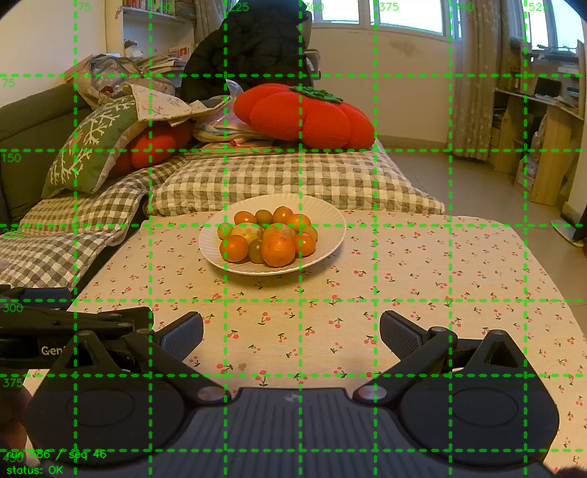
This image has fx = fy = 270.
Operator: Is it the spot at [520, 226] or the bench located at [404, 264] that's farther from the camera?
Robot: spot at [520, 226]
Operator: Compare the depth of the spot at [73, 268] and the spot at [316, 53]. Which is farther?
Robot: spot at [316, 53]
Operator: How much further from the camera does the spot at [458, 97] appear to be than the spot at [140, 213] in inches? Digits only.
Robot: 46.5
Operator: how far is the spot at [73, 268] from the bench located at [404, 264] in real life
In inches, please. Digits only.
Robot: 20.8
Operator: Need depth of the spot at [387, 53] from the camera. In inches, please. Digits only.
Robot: 68.7
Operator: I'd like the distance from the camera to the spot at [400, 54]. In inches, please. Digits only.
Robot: 67.6
